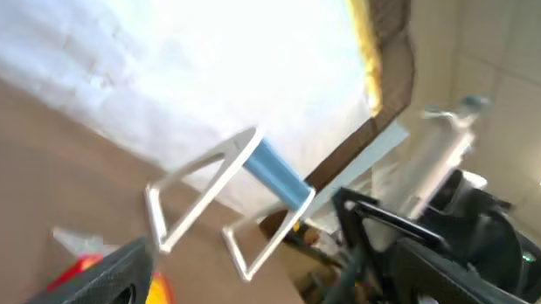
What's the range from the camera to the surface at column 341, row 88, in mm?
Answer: 1018 millimeters
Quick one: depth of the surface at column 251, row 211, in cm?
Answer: 117.3 centimeters
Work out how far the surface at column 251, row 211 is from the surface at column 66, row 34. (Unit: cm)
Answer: 87.2 centimeters
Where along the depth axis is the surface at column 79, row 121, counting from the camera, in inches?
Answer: 22.6 inches
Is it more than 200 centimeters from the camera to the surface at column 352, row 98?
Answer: no
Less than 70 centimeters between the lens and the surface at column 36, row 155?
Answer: yes
